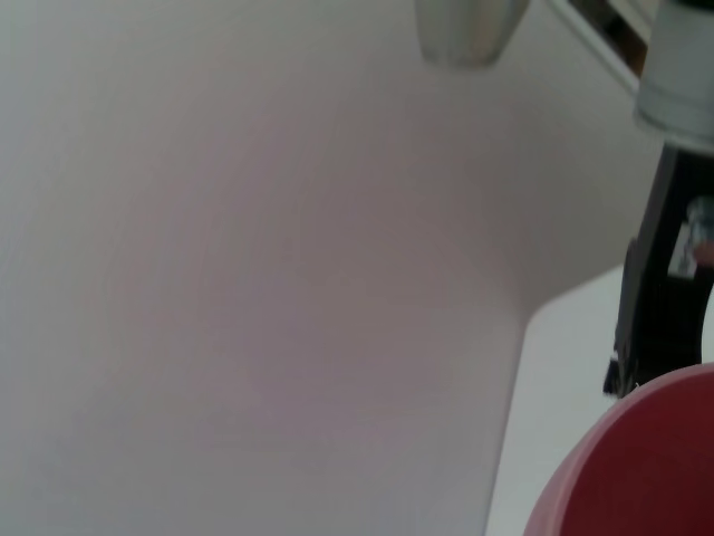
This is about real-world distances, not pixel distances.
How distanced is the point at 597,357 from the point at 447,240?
187 mm

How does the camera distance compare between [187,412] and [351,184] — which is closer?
[187,412]

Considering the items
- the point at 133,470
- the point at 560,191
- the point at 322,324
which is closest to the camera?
the point at 133,470

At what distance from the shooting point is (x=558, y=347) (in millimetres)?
610

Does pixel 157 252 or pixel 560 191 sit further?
pixel 560 191

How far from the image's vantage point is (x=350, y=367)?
56.4cm

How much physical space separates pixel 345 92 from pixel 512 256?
0.241 m

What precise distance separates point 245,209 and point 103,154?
11.7 cm

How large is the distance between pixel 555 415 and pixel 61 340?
14.82 inches

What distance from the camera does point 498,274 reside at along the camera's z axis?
0.693 meters

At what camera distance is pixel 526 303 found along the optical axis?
0.697 metres

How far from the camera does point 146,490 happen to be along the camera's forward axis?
1.434ft

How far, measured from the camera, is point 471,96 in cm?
75.9

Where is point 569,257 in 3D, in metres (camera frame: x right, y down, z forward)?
(0.241, -0.015, 0.748)

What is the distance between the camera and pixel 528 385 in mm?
609

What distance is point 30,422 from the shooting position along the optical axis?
42.2 cm

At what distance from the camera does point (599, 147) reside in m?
0.856

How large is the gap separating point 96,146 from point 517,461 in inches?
16.33

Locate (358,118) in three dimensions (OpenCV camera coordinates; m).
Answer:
(0.009, -0.149, 0.665)

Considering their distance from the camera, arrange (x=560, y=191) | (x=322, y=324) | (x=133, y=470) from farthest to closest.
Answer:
(x=560, y=191), (x=322, y=324), (x=133, y=470)

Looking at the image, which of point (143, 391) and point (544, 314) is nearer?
point (143, 391)

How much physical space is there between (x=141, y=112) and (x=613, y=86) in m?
0.656

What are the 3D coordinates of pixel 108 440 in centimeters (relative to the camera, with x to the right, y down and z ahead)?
(-15.5, 10.9, 44.0)
